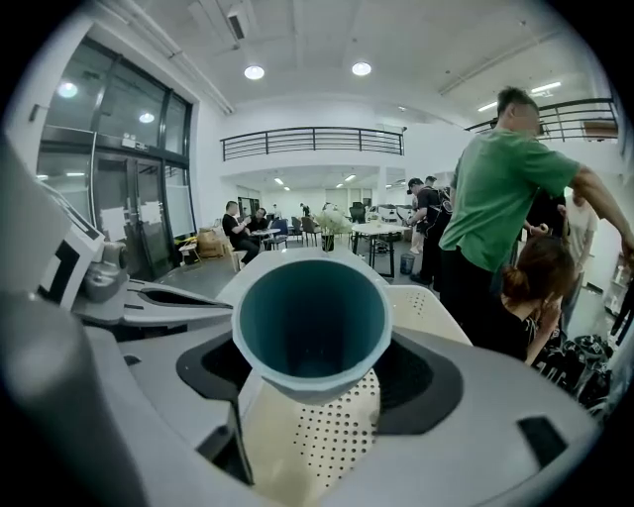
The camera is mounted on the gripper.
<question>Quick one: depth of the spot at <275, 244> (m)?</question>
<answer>3.02 m</answer>
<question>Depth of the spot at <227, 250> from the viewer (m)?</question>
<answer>3.49 m</answer>
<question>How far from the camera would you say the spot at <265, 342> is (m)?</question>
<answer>0.08 m</answer>
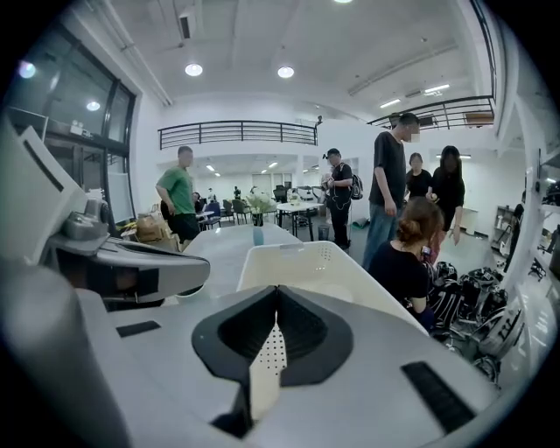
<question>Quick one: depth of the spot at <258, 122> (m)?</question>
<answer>3.99 m</answer>
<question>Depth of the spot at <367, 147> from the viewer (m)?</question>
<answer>2.75 m</answer>
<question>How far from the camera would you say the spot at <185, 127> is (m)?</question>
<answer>3.38 m</answer>
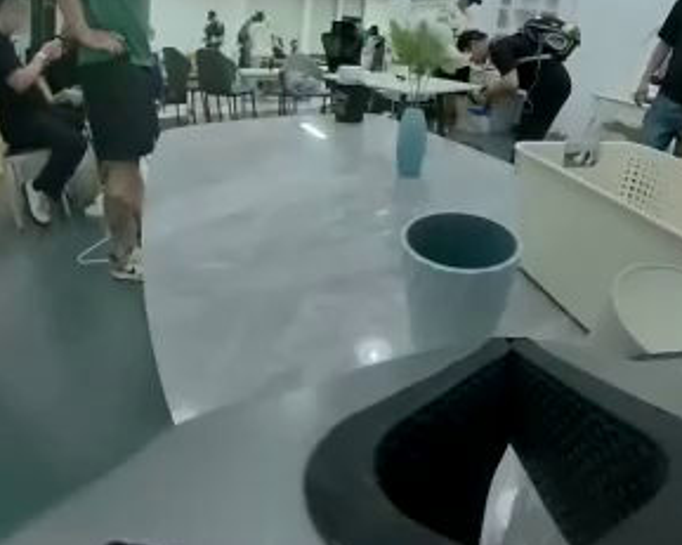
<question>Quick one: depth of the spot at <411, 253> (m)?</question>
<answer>0.21 m</answer>
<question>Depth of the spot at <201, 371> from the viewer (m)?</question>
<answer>0.31 m</answer>
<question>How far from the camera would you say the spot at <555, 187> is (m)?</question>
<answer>0.28 m</answer>
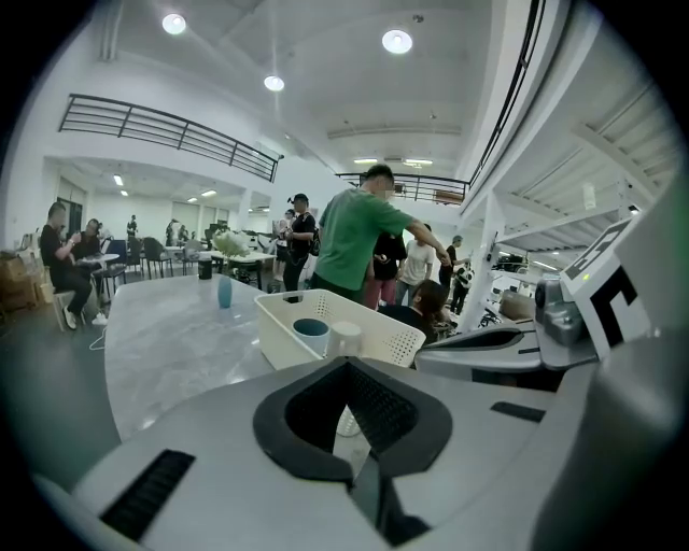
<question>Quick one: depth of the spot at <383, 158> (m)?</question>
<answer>4.99 m</answer>
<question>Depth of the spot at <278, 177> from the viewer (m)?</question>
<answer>4.17 m</answer>
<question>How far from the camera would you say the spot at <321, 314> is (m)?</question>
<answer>0.55 m</answer>
